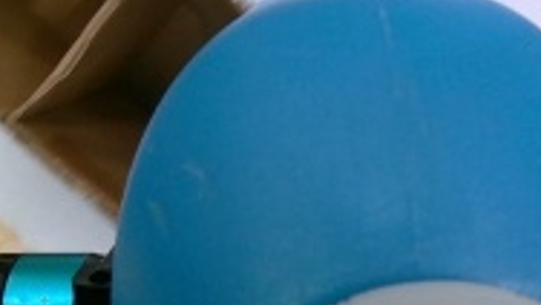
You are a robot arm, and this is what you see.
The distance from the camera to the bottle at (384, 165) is 7.9cm.
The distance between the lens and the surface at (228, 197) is 8.2cm.
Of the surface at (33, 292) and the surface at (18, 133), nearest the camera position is the surface at (33, 292).
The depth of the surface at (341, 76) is 8.5cm.
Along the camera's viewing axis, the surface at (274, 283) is 7.6cm out.
